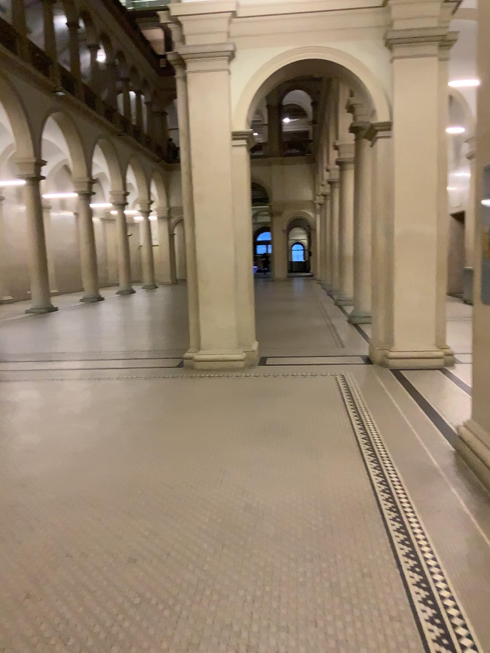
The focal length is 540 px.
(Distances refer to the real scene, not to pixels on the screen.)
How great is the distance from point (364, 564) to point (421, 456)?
1546mm

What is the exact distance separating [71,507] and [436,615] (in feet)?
7.18

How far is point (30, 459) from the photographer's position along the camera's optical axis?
13.9ft

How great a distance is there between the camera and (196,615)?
2.36 metres

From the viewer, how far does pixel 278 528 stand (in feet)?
10.1

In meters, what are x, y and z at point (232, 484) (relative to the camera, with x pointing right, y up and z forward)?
(-0.08, -1.12, 3.66)

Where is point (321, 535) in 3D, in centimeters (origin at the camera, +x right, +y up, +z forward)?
(43, -119, 297)

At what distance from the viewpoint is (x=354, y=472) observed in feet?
12.5

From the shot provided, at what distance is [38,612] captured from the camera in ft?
7.82

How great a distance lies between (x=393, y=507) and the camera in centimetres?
327

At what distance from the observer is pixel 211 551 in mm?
2846

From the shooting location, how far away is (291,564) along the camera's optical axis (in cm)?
272

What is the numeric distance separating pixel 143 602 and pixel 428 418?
10.5 feet

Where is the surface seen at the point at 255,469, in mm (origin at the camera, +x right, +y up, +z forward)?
(81, -1079, 3900)

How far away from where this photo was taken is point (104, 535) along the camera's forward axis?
3.04 m
